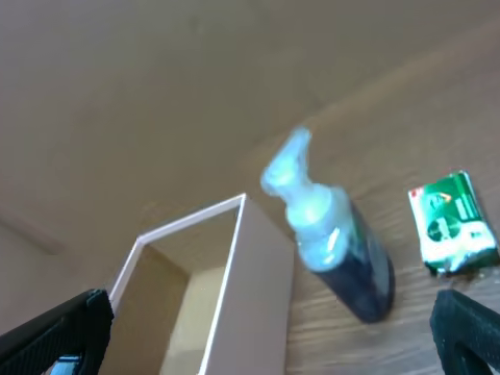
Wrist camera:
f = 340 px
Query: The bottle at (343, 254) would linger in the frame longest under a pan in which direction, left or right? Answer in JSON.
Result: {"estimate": "right"}
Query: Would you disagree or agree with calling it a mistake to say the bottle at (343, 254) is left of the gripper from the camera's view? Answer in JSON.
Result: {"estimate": "agree"}
